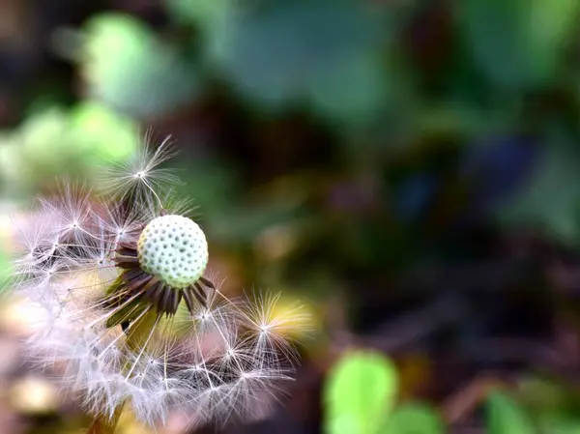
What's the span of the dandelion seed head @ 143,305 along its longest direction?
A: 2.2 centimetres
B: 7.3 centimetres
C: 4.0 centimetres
C

